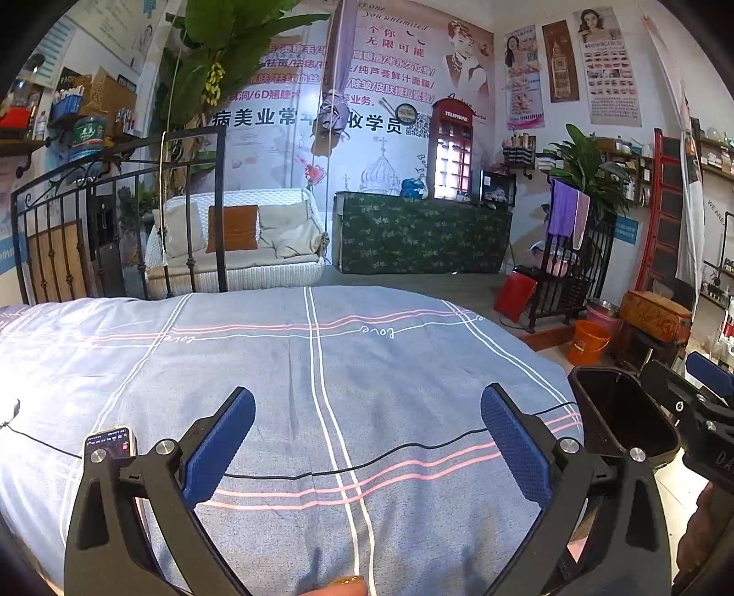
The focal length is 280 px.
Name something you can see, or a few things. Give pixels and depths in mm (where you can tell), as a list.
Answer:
- thin black cable [367,464]
- striped blue bedspread [320,358]: 410 mm
- phone [112,442]

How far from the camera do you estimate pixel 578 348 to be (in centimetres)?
147.9

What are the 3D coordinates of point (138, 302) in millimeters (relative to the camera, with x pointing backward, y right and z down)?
(-538, -581, -14)

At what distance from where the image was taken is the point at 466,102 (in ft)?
8.375

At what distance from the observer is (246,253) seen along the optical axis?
1.641 m

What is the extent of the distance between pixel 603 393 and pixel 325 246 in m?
1.462

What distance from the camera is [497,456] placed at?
0.229 meters

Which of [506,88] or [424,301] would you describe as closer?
[424,301]

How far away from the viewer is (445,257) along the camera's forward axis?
2.723 meters

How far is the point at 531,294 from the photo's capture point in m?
1.662

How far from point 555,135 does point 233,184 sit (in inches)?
128.34

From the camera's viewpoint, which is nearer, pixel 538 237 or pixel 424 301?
pixel 424 301

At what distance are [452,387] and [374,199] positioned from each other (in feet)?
7.422

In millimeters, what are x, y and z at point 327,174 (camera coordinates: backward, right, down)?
(-2518, -397, -1309)

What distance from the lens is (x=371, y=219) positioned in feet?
7.880

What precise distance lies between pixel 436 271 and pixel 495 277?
0.700 m

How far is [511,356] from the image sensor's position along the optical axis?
424 millimetres
